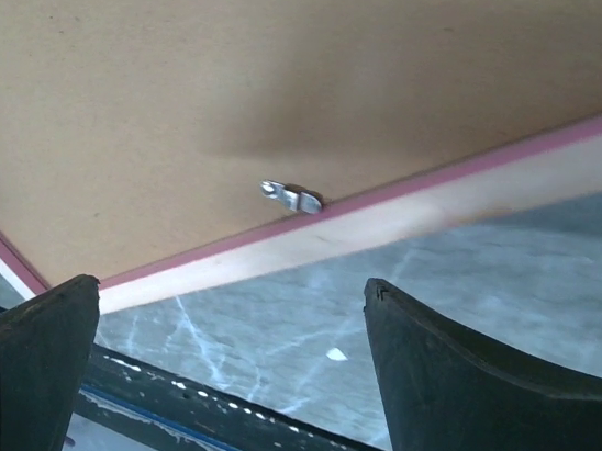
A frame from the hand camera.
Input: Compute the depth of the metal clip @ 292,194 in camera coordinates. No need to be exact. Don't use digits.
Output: eighteen centimetres
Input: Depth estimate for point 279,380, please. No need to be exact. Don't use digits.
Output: twenty-seven centimetres
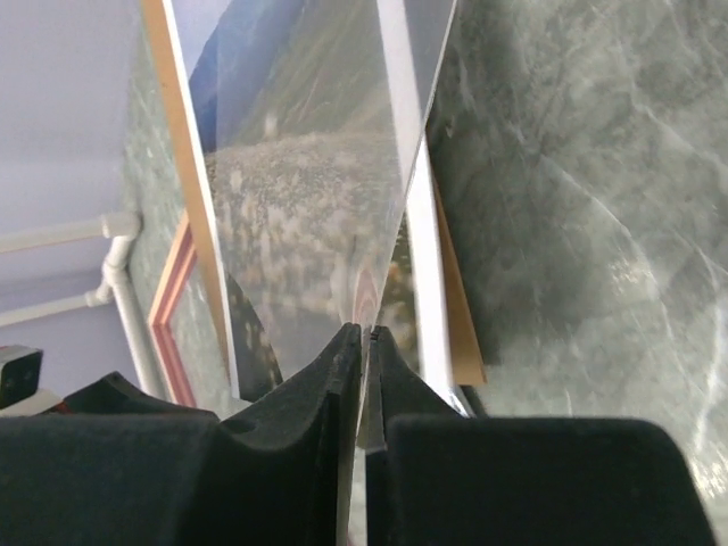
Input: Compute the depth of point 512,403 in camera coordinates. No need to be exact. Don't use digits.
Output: twenty-two centimetres
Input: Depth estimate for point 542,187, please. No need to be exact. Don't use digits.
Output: nineteen centimetres
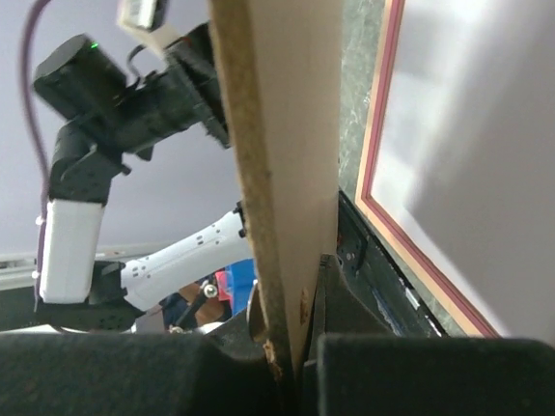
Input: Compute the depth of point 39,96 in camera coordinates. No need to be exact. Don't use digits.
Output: forty-two centimetres
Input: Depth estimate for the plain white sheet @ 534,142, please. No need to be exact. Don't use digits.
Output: twenty-nine centimetres
